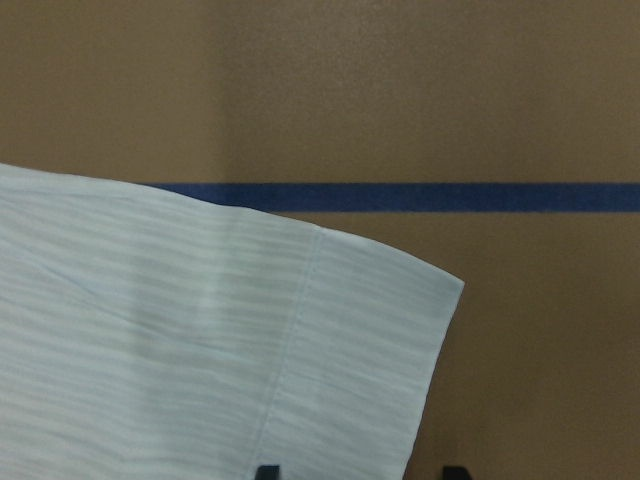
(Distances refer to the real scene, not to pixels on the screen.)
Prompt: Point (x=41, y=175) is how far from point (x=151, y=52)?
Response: Close to 5.8 centimeters.

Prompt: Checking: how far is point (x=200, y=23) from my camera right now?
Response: About 16.3 centimeters.

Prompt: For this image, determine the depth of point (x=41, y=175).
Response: About 16.2 centimeters from the camera.

